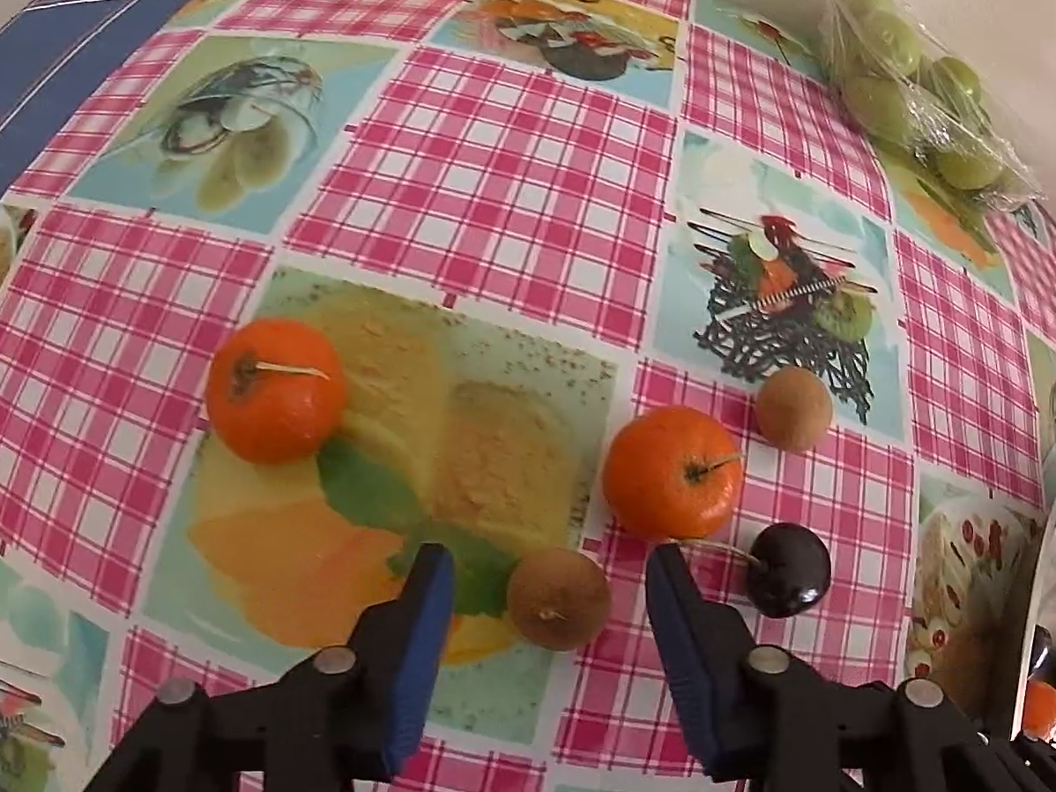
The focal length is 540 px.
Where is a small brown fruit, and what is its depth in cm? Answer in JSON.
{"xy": [559, 595], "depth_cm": 12.0}
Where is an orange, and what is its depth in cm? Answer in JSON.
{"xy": [271, 416], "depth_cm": 11.4}
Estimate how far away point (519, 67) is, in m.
0.207
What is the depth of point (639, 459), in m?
0.131
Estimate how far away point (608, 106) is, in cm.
20.8
